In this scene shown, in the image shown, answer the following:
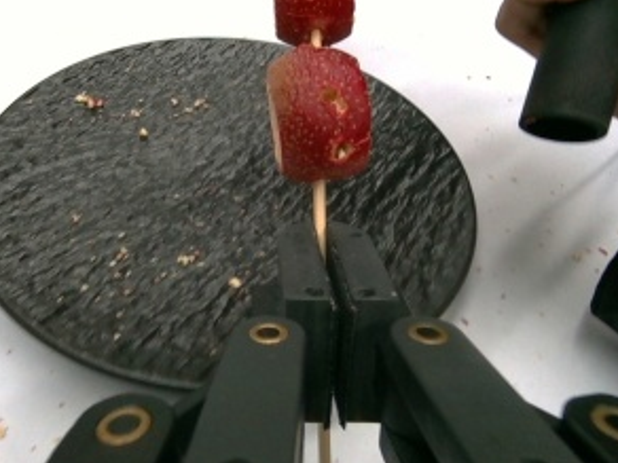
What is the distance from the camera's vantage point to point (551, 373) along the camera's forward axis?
179 millimetres

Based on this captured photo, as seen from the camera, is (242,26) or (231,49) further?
(242,26)

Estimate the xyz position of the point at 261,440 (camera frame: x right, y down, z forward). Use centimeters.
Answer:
(-0.5, 2.4, 5.1)

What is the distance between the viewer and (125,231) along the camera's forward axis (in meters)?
0.175

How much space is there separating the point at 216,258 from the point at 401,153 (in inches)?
4.18

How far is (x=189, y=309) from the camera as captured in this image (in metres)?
0.155

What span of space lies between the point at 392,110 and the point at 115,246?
6.10 inches

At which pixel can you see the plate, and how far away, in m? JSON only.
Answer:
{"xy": [53, 193], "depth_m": 0.177}

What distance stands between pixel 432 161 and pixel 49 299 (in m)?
0.171

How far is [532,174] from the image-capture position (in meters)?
0.260

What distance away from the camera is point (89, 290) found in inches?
5.90

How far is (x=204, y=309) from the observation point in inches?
6.14

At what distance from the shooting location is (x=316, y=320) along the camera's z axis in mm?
79

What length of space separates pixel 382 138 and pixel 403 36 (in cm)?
15.6

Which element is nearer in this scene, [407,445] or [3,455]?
[407,445]

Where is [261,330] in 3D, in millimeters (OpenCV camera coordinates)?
(-8, 16, 73)

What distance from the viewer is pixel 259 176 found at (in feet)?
0.697

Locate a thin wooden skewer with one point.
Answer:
(320, 206)

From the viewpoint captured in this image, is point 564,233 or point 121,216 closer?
point 121,216
